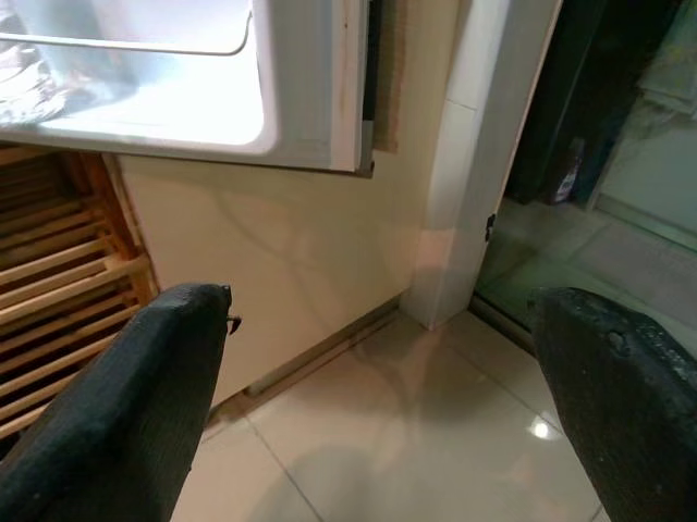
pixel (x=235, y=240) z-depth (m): 0.574
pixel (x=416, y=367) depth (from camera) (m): 0.929
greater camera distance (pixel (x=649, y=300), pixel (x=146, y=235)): pixel (x=649, y=300)
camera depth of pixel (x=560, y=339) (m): 0.087
